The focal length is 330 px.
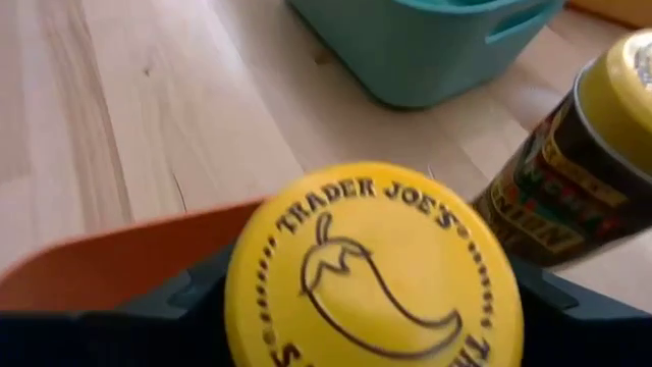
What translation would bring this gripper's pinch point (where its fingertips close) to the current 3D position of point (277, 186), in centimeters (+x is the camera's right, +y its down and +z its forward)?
(-3.7, -1.7, 8.1)

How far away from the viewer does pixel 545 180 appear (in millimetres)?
106

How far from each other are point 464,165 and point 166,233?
0.538 feet

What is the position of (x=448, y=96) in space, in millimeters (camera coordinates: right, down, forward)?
(81, -56, 213)

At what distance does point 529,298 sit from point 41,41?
13.39 inches

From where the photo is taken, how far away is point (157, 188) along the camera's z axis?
18.9 cm

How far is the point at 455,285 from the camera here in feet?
0.197

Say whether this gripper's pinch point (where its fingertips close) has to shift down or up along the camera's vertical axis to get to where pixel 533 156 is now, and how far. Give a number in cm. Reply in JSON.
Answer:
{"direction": "up", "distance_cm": 2.7}

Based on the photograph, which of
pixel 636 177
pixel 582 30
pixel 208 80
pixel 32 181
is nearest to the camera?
pixel 636 177

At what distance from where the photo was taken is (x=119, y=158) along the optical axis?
0.199 metres

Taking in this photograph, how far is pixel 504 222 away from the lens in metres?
0.131

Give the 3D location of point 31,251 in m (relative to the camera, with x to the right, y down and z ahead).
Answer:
(-0.151, 0.035, 0.170)

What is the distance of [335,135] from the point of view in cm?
20.7

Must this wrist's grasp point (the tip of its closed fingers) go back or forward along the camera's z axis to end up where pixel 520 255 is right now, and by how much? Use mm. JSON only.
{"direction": "forward", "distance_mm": 25}

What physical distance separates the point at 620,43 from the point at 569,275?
12.2 centimetres

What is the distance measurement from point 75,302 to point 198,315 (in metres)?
0.100

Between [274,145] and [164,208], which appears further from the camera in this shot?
[274,145]

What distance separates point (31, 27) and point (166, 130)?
16.3 cm

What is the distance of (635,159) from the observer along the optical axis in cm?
8.0

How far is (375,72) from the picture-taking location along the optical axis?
0.654 ft

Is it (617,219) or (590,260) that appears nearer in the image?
(617,219)

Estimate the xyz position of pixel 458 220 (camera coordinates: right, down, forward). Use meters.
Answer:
(0.027, 0.007, 0.065)

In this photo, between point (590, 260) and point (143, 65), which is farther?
point (143, 65)

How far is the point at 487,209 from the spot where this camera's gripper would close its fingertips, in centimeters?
6.8

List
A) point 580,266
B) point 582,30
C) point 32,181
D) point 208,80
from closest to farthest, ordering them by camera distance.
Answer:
point 580,266 → point 32,181 → point 208,80 → point 582,30

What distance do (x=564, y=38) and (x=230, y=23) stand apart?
0.265 m

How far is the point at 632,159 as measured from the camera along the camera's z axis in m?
0.081
